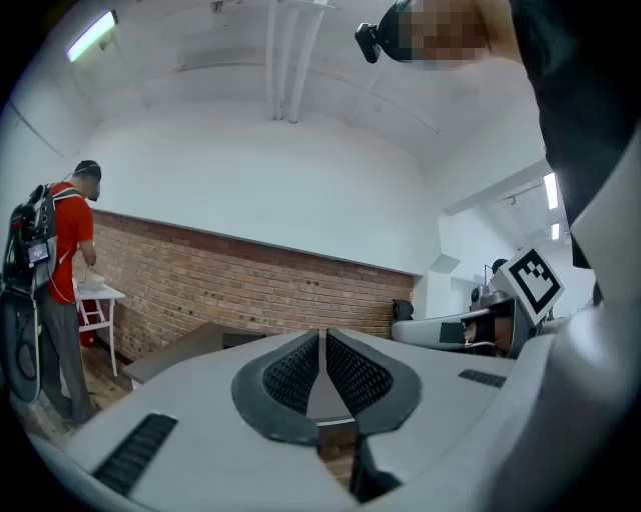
Measured from the camera, the surface at 242,265 is one hundred ten centimetres away.
Along the camera's viewing axis, the surface at 372,289 is one hundred thirty-six centimetres out.
From where the picture was taken, the surface at 272,248 is about one hundred nineteen centimetres away.
The segment joining the surface at 366,155 and the surface at 272,248 has a length of one hundred forty-four centimetres.
The range from the camera to the surface at 212,276 is one hundred two centimetres.
Of the surface at 430,255 and the surface at 251,271, the camera is farther from the surface at 430,255.
The distance of the surface at 251,271 from the surface at 242,265 is about nine centimetres.
Between the surface at 372,289 and the surface at 212,276, the distance is one hundred thirty-seven centimetres.
